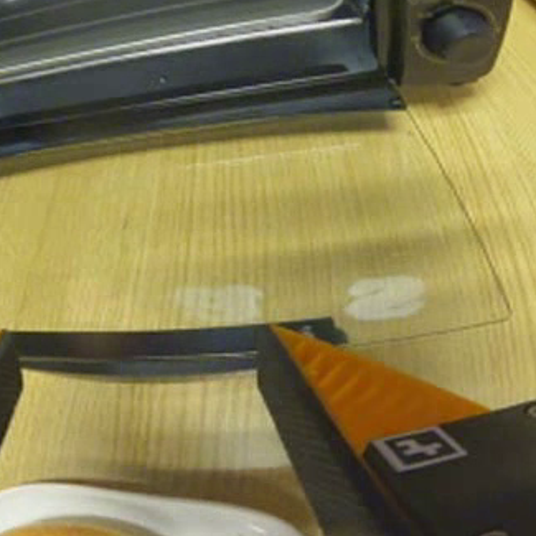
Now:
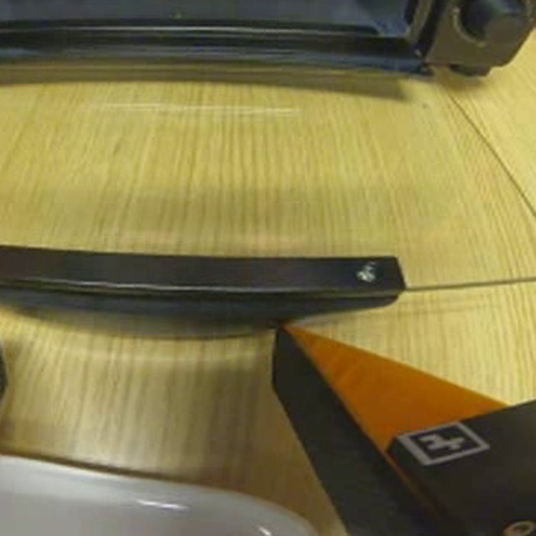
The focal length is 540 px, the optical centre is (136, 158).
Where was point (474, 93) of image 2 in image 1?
[462, 105]
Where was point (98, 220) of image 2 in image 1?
[115, 291]
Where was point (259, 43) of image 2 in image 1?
[237, 100]
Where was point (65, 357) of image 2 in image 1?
[102, 401]
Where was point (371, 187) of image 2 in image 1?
[352, 228]
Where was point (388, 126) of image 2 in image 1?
[371, 161]
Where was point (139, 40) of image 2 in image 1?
[129, 116]
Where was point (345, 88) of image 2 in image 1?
[330, 123]
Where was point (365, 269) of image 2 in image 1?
[313, 332]
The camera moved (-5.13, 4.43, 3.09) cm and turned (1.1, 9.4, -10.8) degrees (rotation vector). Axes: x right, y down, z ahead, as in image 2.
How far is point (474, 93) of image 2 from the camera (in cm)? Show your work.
Match in image 1: (462, 105)
Lens distortion: too large to triangulate
Depth by eye: about 27.4 cm
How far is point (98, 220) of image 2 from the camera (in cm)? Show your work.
Match in image 1: (115, 291)
Lens distortion: too large to triangulate
Depth by eye: about 22.4 cm
